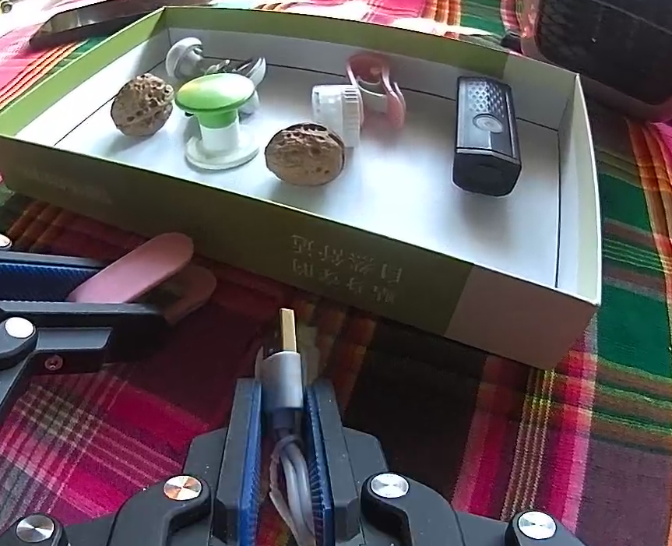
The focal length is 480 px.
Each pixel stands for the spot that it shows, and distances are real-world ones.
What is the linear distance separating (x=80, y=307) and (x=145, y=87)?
12.5 centimetres

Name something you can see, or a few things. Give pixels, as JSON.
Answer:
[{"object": "grey USB cable", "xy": [282, 375]}]

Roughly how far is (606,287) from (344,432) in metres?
0.125

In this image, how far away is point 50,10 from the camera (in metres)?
0.385

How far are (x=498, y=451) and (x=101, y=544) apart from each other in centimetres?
10.5

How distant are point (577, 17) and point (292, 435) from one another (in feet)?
0.875

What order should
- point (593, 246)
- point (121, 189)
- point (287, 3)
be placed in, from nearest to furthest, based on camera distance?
point (593, 246), point (121, 189), point (287, 3)

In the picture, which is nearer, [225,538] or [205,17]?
[225,538]

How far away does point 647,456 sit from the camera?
4.77 inches

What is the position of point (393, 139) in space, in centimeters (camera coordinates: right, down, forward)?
(2.7, -6.0, 21.1)

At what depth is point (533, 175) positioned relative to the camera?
0.652ft

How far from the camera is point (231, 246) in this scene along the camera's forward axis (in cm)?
15.0

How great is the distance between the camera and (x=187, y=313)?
147 millimetres

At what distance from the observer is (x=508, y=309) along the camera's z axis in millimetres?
126

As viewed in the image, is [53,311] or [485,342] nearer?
[53,311]

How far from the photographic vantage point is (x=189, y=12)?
0.804 feet

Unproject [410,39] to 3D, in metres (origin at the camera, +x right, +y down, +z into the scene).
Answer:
(0.040, -0.117, 0.219)

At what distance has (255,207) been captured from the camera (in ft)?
0.434
